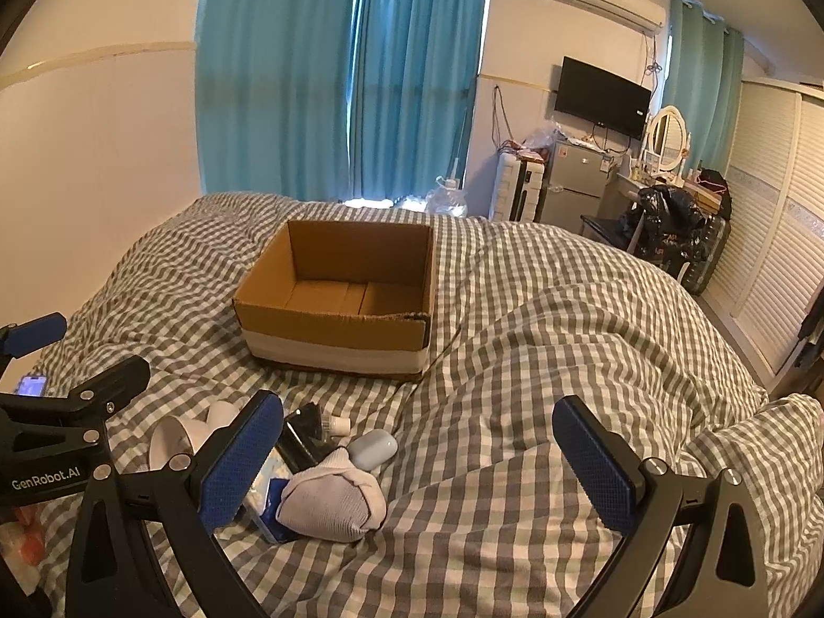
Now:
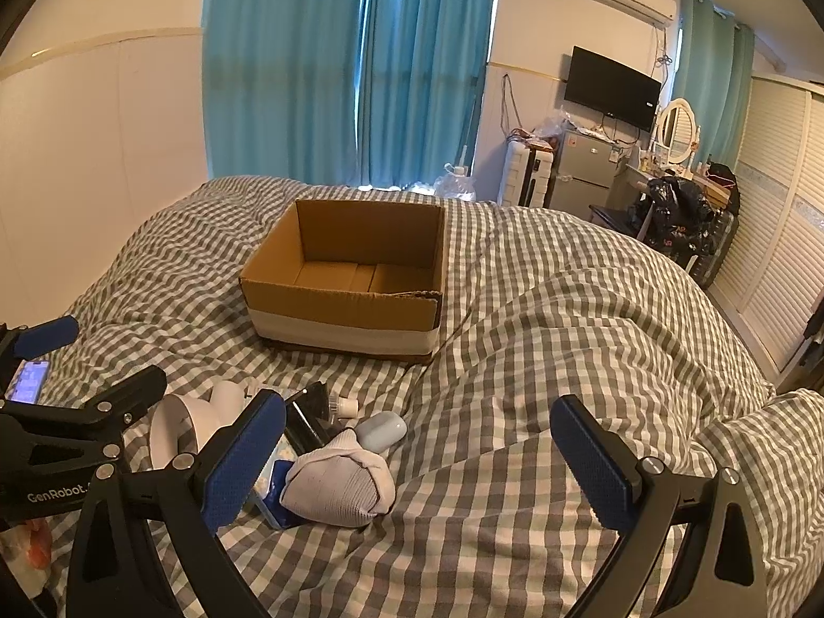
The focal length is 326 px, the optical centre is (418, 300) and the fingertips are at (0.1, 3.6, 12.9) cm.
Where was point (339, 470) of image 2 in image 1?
[332, 488]
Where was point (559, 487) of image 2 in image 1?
[543, 503]
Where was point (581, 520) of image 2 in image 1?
[565, 535]
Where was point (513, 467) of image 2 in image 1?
[498, 484]
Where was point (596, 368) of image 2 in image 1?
[581, 385]
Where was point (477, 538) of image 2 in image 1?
[463, 552]
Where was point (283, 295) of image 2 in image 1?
[275, 318]
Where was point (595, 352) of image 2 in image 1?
[581, 369]
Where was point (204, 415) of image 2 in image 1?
[201, 434]
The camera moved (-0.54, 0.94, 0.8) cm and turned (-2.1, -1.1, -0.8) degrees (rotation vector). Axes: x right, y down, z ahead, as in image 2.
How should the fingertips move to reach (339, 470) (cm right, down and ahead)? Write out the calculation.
Same point in image 1: (332, 488)
Lens distortion: too large to triangulate
Depth by eye ≈ 18.5 cm
Right of the camera ≈ -5.1 cm
Down from the camera ≈ 10.9 cm
From the fingertips = (right, down, depth) − fingertips = (-5.1, 10.9, 18.5) − (0.1, 3.6, 12.9) = (-5.2, 7.3, 5.6) cm
Would closing now pinch that exact spot? no
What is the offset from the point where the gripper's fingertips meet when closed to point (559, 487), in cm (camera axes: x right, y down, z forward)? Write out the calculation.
Same point in image 1: (543, 503)
Lens distortion: too large to triangulate
Depth by eye ≈ 15.8 cm
Right of the camera ≈ 8.4 cm
Down from the camera ≈ 11.1 cm
From the fingertips = (right, down, depth) − fingertips = (8.4, 11.1, 15.8) − (0.1, 3.6, 12.9) = (8.3, 7.5, 2.9) cm
Would closing now pinch that exact spot? no
